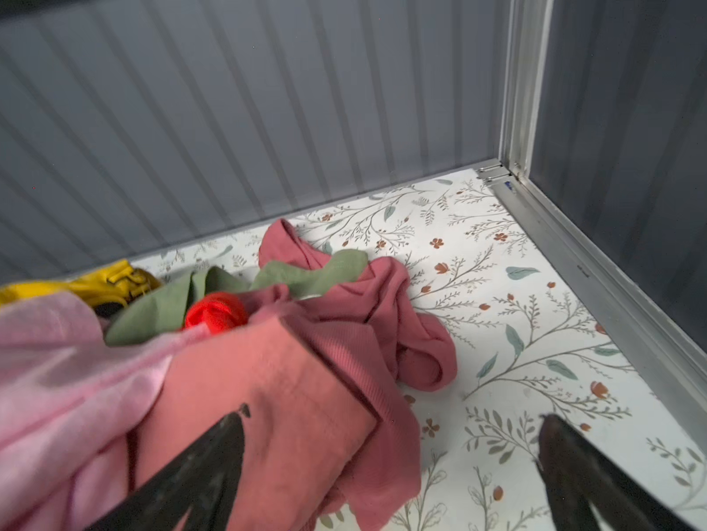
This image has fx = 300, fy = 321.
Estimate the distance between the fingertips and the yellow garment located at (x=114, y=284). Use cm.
~33.3 cm
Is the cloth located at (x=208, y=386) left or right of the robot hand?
left
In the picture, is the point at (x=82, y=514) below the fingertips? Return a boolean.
true
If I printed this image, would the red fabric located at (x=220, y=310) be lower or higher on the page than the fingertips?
higher
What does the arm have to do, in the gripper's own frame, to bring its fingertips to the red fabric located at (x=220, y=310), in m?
0.112 m to the left / 0.030 m down / 0.102 m forward
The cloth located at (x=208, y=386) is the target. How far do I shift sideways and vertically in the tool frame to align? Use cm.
8.8 cm to the left / 2.9 cm down
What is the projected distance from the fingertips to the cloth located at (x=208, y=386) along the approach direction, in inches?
~1.7 in
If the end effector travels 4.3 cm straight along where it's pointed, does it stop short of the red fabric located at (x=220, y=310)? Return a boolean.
true
